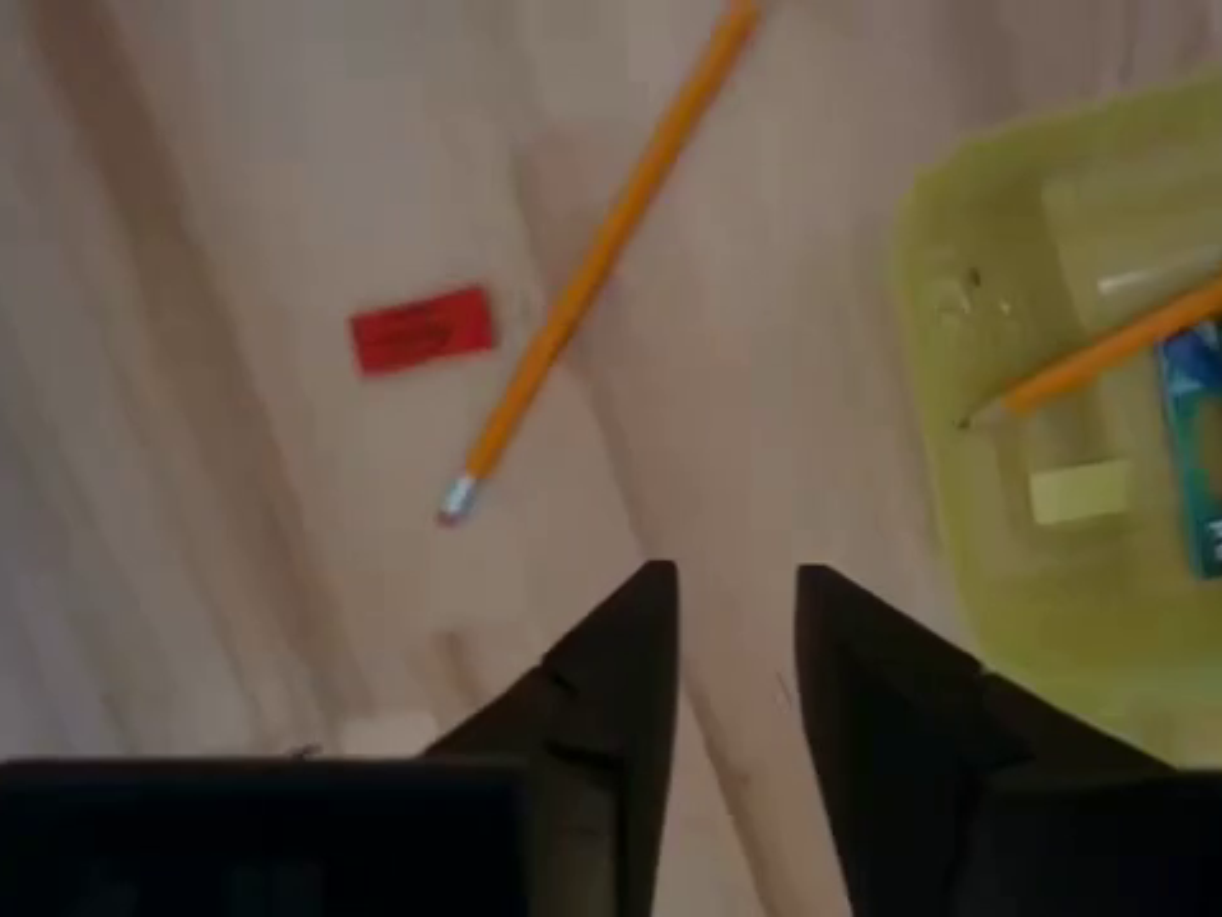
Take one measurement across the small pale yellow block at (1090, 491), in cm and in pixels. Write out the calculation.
Actual span ~ 2.7 cm
Edges: (1029, 501), (1127, 485)
Span in pixels = sqrt((1127 - 1029)**2 + (501 - 485)**2) = 99 px
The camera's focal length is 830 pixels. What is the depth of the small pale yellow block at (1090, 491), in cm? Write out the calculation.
Distance = focal length * actual span / span in pixels = 830 * 2.7 / 99 = 22.6 cm
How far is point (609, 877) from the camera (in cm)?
5.4
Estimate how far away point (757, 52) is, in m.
0.23
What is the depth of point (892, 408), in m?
0.24
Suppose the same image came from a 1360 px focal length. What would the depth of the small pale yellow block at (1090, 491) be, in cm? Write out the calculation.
Distance = focal length * actual span / span in pixels = 1360 * 2.7 / 99 = 37.1 cm
